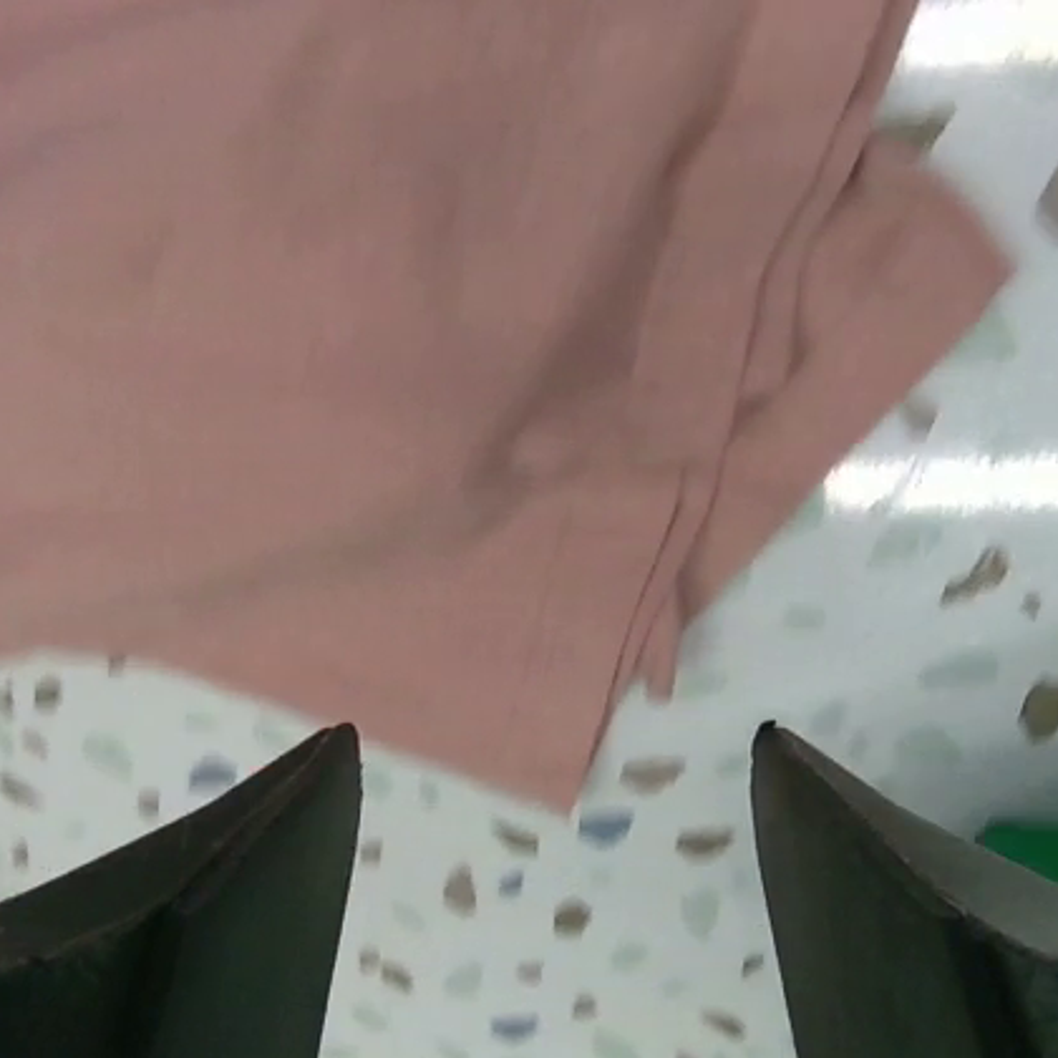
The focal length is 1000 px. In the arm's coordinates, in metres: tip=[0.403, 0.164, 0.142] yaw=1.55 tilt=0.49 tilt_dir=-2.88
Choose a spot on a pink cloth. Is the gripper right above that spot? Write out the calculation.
Pink cloth: pixel (343, 358)
Where the gripper would land: (629, 492)
Offset right in the image ≈ -0.077 m
Offset up in the image ≈ 0.034 m
Image right, in the arm's axes = (cos(yaw), sin(yaw)) = (cos(1.55), sin(1.55)) = (0.021, 1.000)
Image up, in the arm's axes = (-sin(yaw), cos(yaw)) = (-1.000, 0.021)
Move = offset right × image right + offset up × image up = -0.077 × (0.021, 1.000) + 0.034 × (-1.000, 0.021) = (-0.036, -0.076) m
Target = tip + move = (0.403, 0.164) + (-0.036, -0.076) = (0.367, 0.088) m
Length of the move = √((-0.036)² + (-0.076)²) = 0.084 m
Lined up (within 0.02 m)? 0.084 ≥ 0.02, so no
